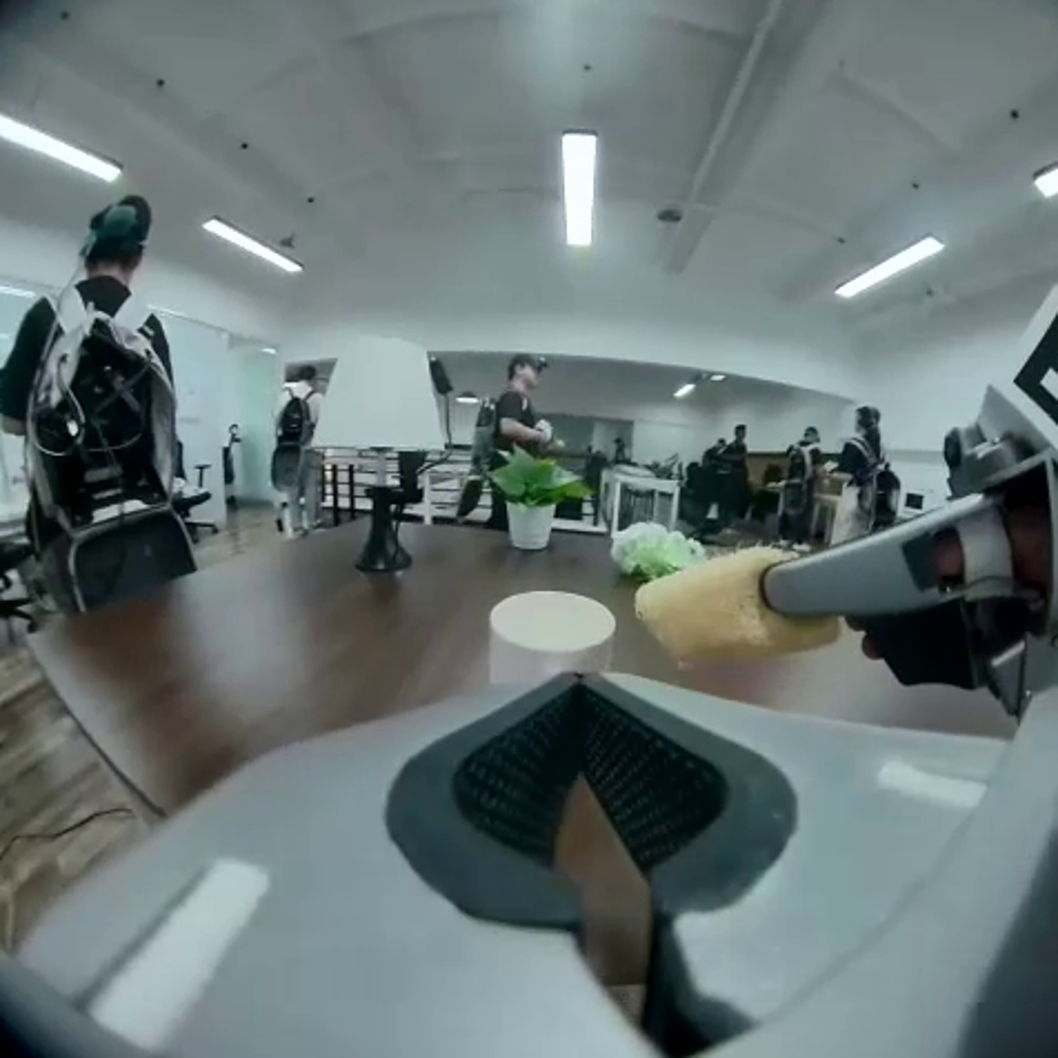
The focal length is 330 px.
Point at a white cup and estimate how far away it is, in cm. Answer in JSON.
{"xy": [541, 632], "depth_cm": 19.0}
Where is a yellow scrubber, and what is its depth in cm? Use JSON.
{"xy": [705, 612], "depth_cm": 16.2}
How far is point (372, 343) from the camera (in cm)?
43.0
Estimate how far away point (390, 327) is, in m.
3.437
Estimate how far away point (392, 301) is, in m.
3.323
